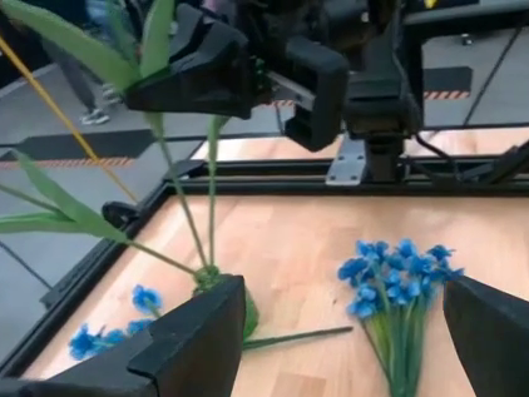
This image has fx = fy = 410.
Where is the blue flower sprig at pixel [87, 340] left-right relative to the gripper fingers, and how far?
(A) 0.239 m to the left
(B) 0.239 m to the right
A
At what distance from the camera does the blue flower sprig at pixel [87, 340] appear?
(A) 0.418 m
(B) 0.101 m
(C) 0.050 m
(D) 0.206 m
A
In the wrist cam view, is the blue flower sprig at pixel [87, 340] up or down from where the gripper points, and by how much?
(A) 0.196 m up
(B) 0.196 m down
B
